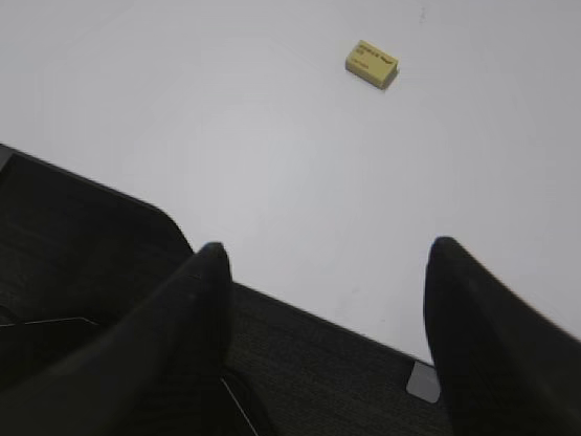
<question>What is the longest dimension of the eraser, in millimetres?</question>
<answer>35 millimetres</answer>
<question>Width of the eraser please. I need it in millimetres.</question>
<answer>24 millimetres</answer>
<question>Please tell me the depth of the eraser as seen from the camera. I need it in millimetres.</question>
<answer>360 millimetres</answer>
